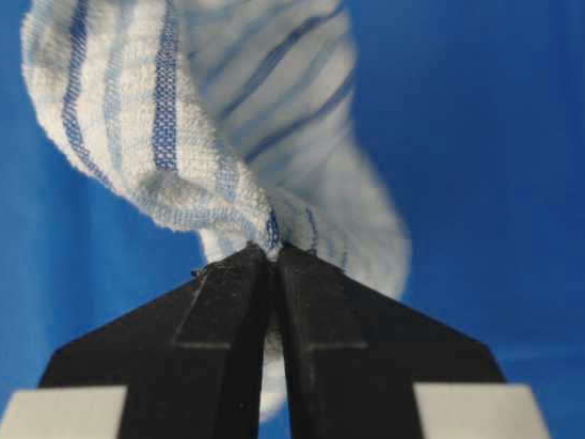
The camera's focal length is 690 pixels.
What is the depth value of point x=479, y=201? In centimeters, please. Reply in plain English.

From the viewpoint of this photo, point x=479, y=201 is 37.1 centimeters away.

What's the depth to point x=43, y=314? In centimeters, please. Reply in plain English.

In camera coordinates, point x=43, y=314 has a depth of 34.4 centimeters.

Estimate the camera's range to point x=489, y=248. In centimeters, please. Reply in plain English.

The range from the camera to point x=489, y=248 is 36.6 centimeters.

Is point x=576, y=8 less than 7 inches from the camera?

nope

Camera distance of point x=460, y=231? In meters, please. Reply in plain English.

Point x=460, y=231 appears at a camera distance of 0.367 meters.

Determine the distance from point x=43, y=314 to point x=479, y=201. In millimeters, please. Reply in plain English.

Going straight from point x=43, y=314 to point x=479, y=201 covers 233 millimeters.

